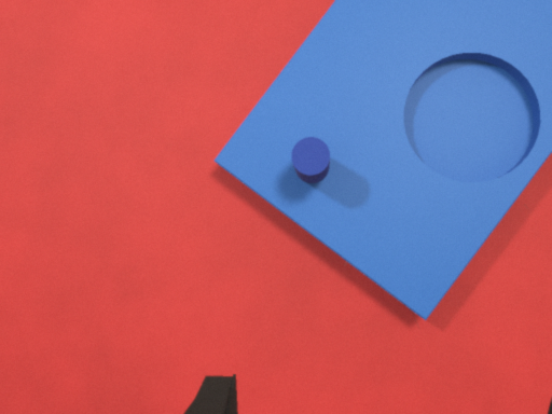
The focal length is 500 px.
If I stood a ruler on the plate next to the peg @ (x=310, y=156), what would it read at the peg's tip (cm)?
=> 2.2
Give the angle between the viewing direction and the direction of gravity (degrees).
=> 7
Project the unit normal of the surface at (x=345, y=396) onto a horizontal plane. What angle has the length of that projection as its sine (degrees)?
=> 0
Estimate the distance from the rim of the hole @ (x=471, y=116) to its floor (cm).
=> 0.7
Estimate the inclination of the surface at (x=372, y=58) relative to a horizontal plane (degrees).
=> 0
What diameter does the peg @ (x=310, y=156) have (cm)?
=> 1.4
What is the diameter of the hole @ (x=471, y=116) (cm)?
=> 5.2
